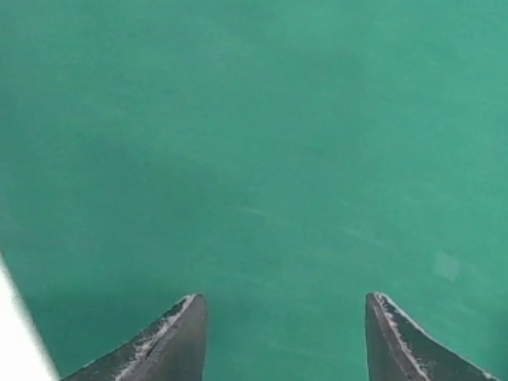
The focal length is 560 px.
Query: Would the gripper still be short of the green fabric located at (417,84) after advancing 20 cm in the direction it points? Format: JSON
Result: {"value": false}
Query: Measure the sideways offset of the green fabric located at (417,84) from the jaws. Answer in cm. Format: JSON Positive means right.
Result: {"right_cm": 5.7}
